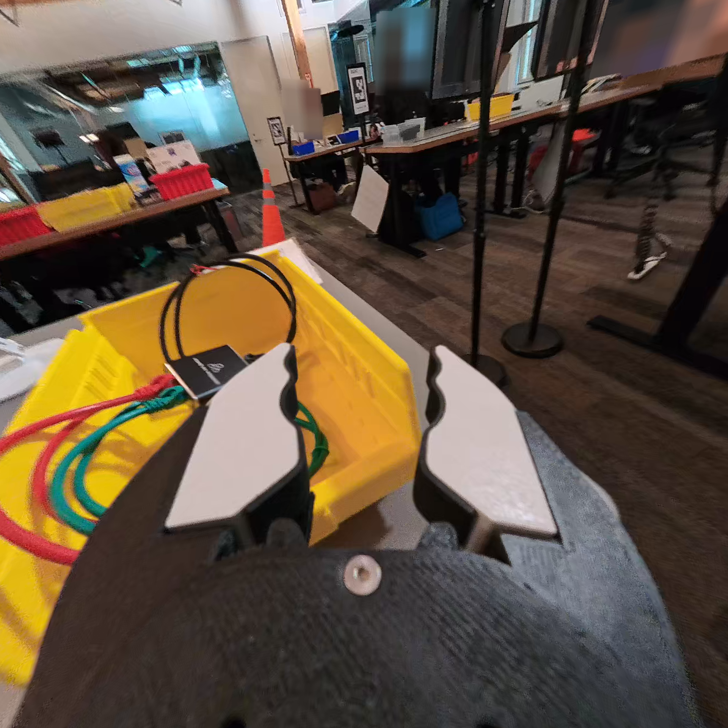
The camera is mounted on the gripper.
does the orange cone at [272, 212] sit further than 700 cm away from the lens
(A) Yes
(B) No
B
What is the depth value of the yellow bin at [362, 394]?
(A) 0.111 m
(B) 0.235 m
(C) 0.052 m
B
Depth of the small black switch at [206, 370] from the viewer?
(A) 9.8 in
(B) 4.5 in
A
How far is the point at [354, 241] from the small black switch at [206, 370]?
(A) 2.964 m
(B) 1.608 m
A
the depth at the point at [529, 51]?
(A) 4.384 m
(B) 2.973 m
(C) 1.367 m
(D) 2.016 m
A
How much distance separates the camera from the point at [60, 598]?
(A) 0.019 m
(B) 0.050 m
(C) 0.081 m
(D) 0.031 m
B
